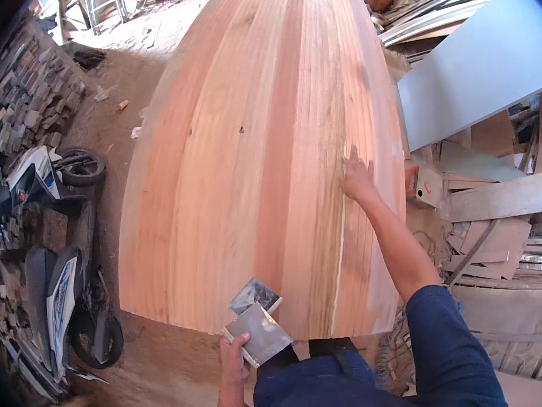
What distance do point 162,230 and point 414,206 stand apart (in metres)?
1.369

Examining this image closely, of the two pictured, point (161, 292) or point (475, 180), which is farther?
point (475, 180)

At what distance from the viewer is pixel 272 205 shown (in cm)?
54.5

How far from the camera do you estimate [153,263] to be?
0.505 metres

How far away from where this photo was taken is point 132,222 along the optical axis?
0.513 m

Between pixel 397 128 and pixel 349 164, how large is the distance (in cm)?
30.0

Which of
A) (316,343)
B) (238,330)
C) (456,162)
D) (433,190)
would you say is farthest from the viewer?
(456,162)

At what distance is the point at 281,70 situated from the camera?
602 mm

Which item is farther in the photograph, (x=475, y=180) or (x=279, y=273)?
(x=475, y=180)

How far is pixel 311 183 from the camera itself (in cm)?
55.8

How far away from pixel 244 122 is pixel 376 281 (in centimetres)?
59.1

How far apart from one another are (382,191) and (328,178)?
16.9 cm

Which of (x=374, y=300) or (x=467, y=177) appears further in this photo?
(x=467, y=177)

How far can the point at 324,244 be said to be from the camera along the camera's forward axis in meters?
0.534

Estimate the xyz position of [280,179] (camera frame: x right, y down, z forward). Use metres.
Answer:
(0.025, -0.061, 0.556)

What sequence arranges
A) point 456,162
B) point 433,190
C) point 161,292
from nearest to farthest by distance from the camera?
point 161,292, point 433,190, point 456,162

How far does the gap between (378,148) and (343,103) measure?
0.179 m

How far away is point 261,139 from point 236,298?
0.407 m

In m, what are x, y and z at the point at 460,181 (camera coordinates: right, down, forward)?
(1.487, -0.188, 1.183)

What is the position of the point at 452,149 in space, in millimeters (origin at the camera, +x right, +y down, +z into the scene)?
(1457, -458, 1223)

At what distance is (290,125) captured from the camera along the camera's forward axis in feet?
1.901

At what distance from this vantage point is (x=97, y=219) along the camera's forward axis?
1036mm

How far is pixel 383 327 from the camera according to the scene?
0.518 m
